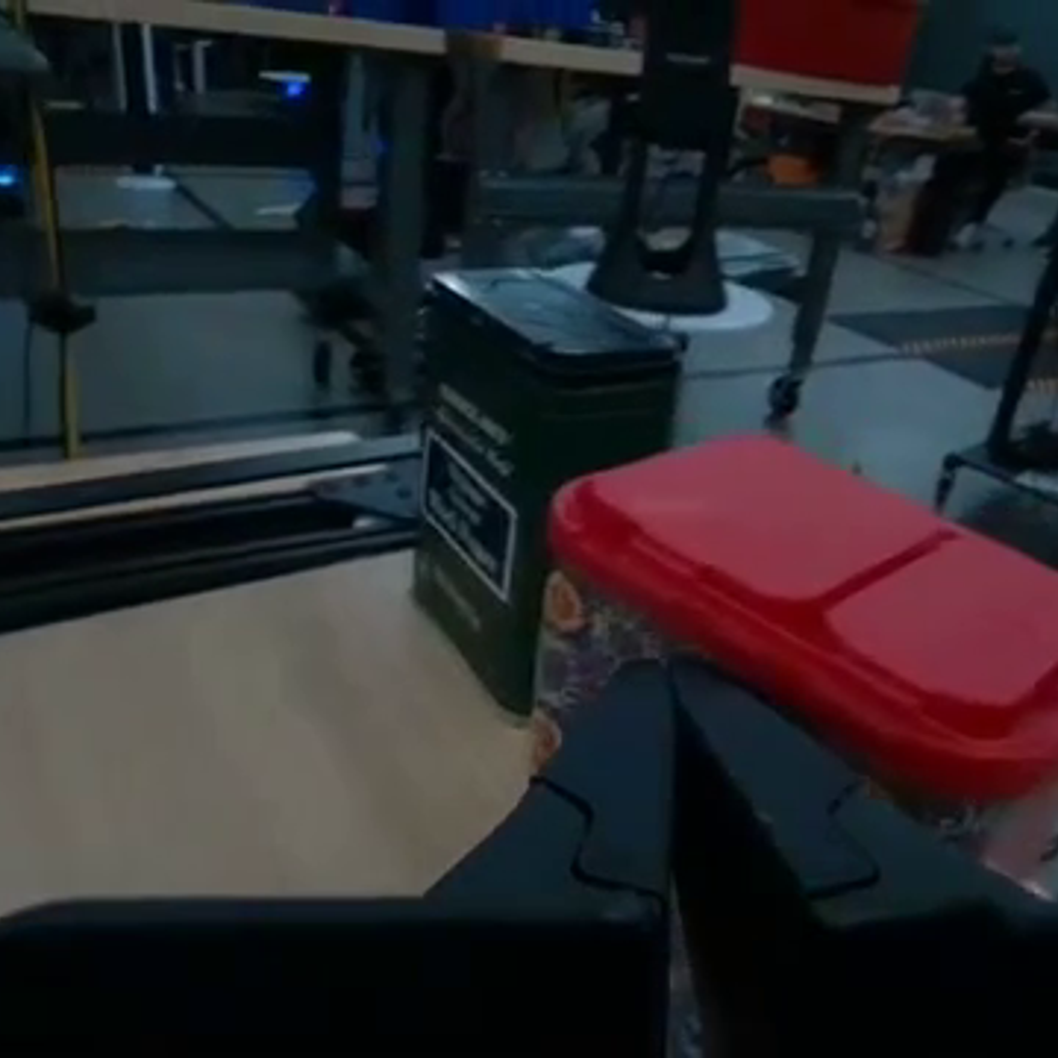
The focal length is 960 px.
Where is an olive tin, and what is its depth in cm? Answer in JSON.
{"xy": [539, 468], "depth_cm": 17.8}
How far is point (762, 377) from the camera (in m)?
3.21
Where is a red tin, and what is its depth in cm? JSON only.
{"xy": [844, 636], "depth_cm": 10.2}
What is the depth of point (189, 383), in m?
2.65
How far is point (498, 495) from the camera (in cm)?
19.0
